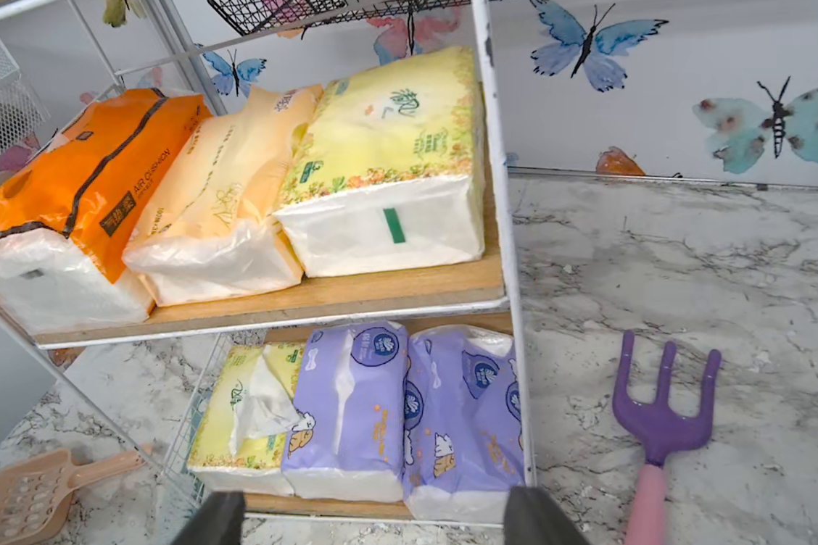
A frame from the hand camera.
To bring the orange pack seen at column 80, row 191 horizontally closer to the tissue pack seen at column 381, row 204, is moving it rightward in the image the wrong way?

no

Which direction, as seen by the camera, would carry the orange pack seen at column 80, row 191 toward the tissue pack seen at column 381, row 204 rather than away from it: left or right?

right

